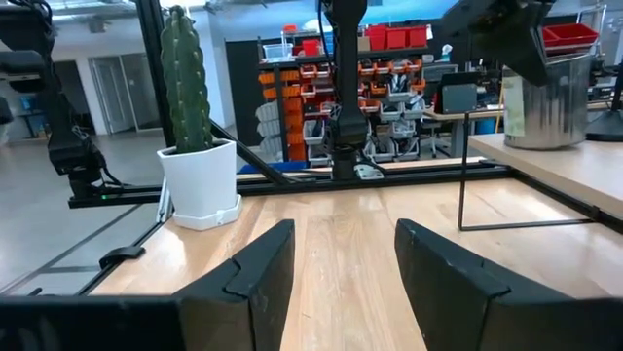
Please determine how far apart the spot at pixel <312, 156> and the spot at pixel <248, 63> are. (Unit: meters) Tell me briefly.
Just about 2.62 meters.

Report the depth value at the spot at pixel <276, 263>. (Unit: meters) Tell me briefly.
That's 0.08 meters.

In this picture, how far from the camera is the spot at pixel <103, 185>? (Unit: meters) Tell me briefly.
0.77 meters or so.

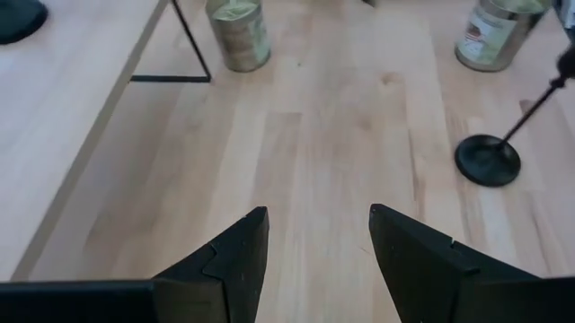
Please determine how far apart the spot at pixel <287, 150> and the spot at pixel <447, 170> are. (Unit: meters) Tell me briefly.
Just about 0.19 meters.

Report the depth value at the spot at pixel <260, 91>. (Unit: meters) Tell me briefly.
That's 0.42 meters.

In this picture, how far from the camera is the spot at pixel <525, 38>? (Unit: meters) Tell me briefly.
0.36 meters or so.

